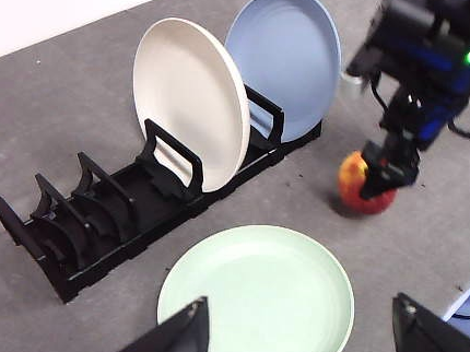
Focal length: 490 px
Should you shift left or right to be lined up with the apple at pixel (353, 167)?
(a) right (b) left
a
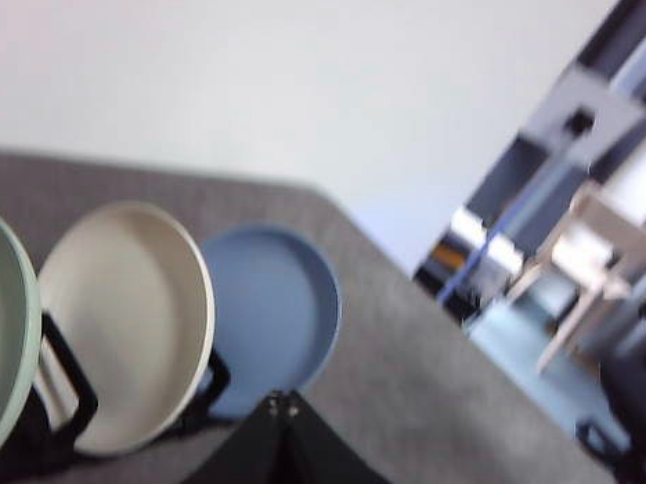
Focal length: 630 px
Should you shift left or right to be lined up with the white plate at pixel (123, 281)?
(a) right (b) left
b
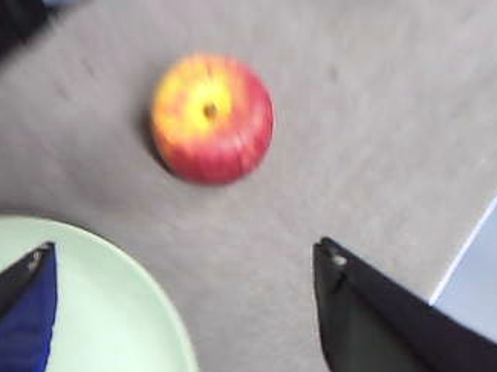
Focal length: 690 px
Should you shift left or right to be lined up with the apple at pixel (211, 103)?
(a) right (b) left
a
